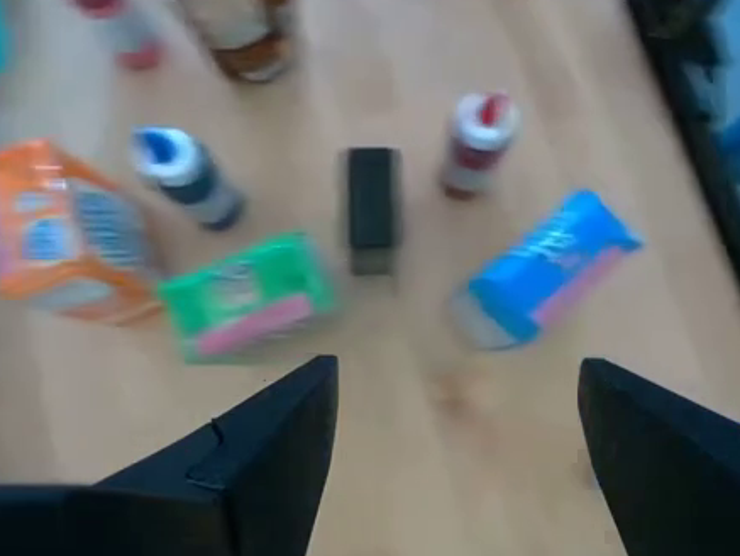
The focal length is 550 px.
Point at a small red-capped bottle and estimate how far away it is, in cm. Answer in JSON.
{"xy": [486, 112], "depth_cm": 28.9}
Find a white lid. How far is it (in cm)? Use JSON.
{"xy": [166, 146], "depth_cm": 27.9}
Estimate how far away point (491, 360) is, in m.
0.370
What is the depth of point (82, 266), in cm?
25.0
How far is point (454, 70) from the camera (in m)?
0.403
